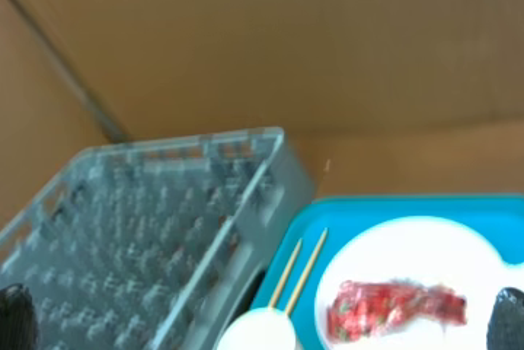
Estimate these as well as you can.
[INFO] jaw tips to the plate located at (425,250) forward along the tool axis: 32.7 centimetres
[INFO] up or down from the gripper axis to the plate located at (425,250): down
